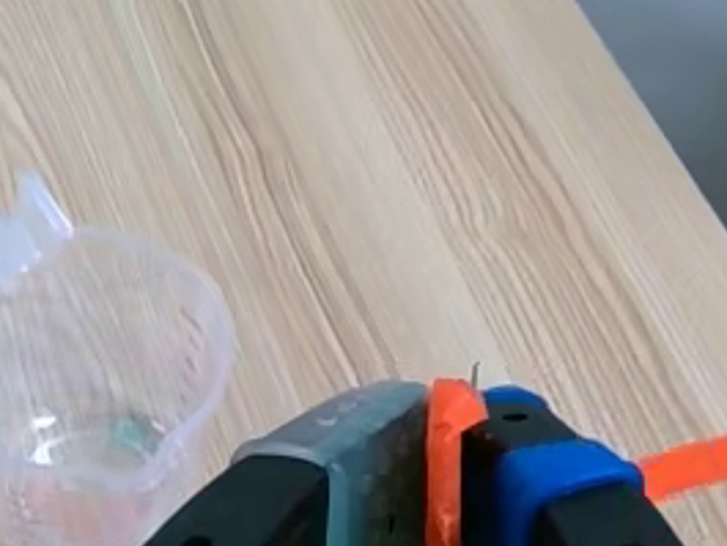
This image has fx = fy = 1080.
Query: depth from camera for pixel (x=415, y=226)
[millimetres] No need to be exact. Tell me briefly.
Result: Measured from the camera, pixel (x=415, y=226) is 507 mm away.
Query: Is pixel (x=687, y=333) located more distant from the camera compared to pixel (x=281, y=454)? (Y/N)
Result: Y
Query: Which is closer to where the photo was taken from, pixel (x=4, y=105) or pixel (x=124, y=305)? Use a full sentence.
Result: Of pixel (x=4, y=105) and pixel (x=124, y=305), the lower depth value goes to pixel (x=124, y=305).
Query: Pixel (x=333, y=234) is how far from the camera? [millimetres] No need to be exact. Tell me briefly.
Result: Judging by eye, pixel (x=333, y=234) is 495 mm from the camera.
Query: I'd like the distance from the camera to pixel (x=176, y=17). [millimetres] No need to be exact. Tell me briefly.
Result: Along the camera's viewing axis, pixel (x=176, y=17) is 568 mm out.
